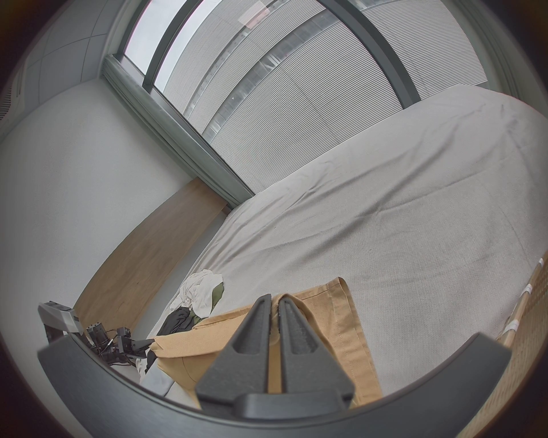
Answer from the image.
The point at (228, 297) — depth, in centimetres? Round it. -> Seen from the camera, the point at (228, 297) lies at a depth of 40cm.
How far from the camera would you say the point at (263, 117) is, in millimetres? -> The distance from the camera to the point at (263, 117) is 910mm.
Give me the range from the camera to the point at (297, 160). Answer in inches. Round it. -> Relative to the camera, the point at (297, 160) sits at a depth of 41in.
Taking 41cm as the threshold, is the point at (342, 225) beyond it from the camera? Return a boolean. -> False
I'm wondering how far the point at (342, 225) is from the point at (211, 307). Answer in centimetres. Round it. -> The actual distance between the point at (211, 307) and the point at (342, 225) is close to 45cm.
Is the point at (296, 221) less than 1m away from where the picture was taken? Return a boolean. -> True
